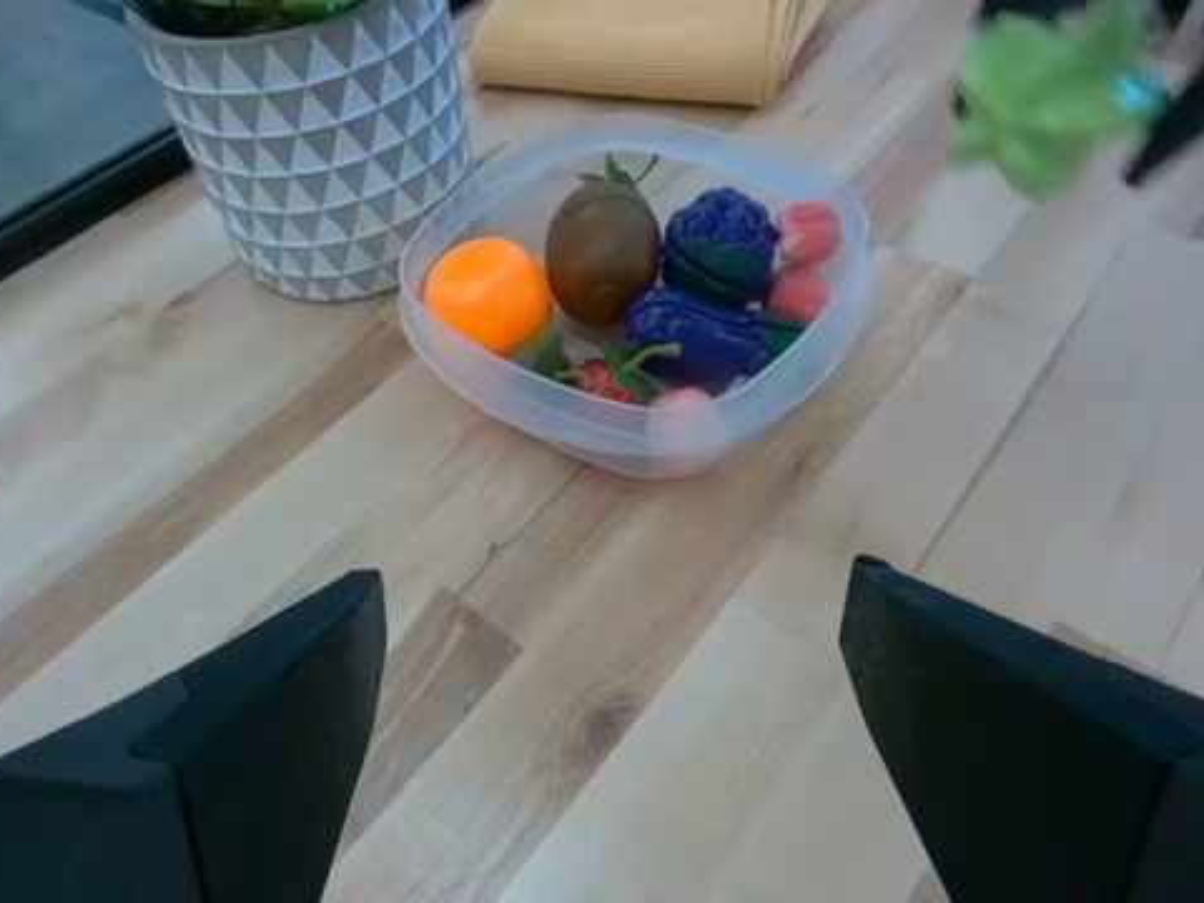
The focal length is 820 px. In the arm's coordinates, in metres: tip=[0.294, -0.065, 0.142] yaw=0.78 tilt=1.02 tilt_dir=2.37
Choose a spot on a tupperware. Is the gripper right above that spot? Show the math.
Tupperware: at (655, 442)
Spot straight below the gripper: (585, 869)
Offset right in the picture ≈ 0.029 m
Offset up in the picture ≈ 0.126 m
Picture right, in the arm's axes = (cos(yaw), sin(yaw)) = (cos(0.78), sin(0.78)) = (0.711, 0.703)
Picture up, in the arm's axes = (-sin(yaw), cos(yaw)) = (-0.703, 0.711)
Move = offset right × picture right + offset up × picture up = 0.029 × (0.711, 0.703) + 0.126 × (-0.703, 0.711) = (-0.068, 0.110) m
New position = tip + move = (0.294, -0.065) + (-0.068, 0.110) = (0.226, 0.045) m
Length of the move = √((-0.068)² + 0.110²) = 0.129 m
Lined up (within 0.02 m)? 0.129 ≥ 0.02, so no
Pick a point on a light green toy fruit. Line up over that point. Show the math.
Light green toy fruit: at (1062, 91)
Spot straight below the gripper: (585, 869)
Offset right in the picture ≈ 0.122 m
Offset up in the picture ≈ 0.143 m
Picture right, in the arm's axes = (cos(yaw), sin(yaw)) = (cos(0.78), sin(0.78)) = (0.711, 0.703)
Picture up, in the arm's axes = (-sin(yaw), cos(yaw)) = (-0.703, 0.711)
Move = offset right × picture right + offset up × picture up = 0.122 × (0.711, 0.703) + 0.143 × (-0.703, 0.711) = (-0.014, 0.187) m
New position = tip + move = (0.294, -0.065) + (-0.014, 0.187) = (0.280, 0.122) m
Length of the move = √((-0.014)² + 0.187²) = 0.188 m
Lined up already (within 0.02 m)? 0.188 ≥ 0.02, so no
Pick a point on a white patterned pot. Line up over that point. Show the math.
White patterned pot: at (314, 111)
Spot straight below the gripper: (585, 869)
Offset right in the picture ≈ -0.098 m
Offset up in the picture ≈ 0.252 m
Picture right, in the arm's axes = (cos(yaw), sin(yaw)) = (cos(0.78), sin(0.78)) = (0.711, 0.703)
Picture up, in the arm's axes = (-sin(yaw), cos(yaw)) = (-0.703, 0.711)
Move = offset right × picture right + offset up × picture up = -0.098 × (0.711, 0.703) + 0.252 × (-0.703, 0.711) = (-0.247, 0.110) m
New position = tip + move = (0.294, -0.065) + (-0.247, 0.110) = (0.047, 0.045) m
Length of the move = √((-0.247)² + 0.110²) = 0.270 m
Lined up already (within 0.02 m)? 0.270 ≥ 0.02, so no
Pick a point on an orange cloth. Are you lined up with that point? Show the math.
Orange cloth: at (706, 51)
Spot straight below the gripper: (585, 869)
Offset right in the picture ≈ 0.084 m
Offset up in the picture ≈ 0.413 m
Picture right, in the arm's axes = (cos(yaw), sin(yaw)) = (cos(0.78), sin(0.78)) = (0.711, 0.703)
Picture up, in the arm's axes = (-sin(yaw), cos(yaw)) = (-0.703, 0.711)
Move = offset right × picture right + offset up × picture up = 0.084 × (0.711, 0.703) + 0.413 × (-0.703, 0.711) = (-0.231, 0.353) m
New position = tip + move = (0.294, -0.065) + (-0.231, 0.353) = (0.063, 0.288) m
Length of the move = √((-0.231)² + 0.353²) = 0.422 m
Lined up (within 0.02 m)? 0.422 ≥ 0.02, so no
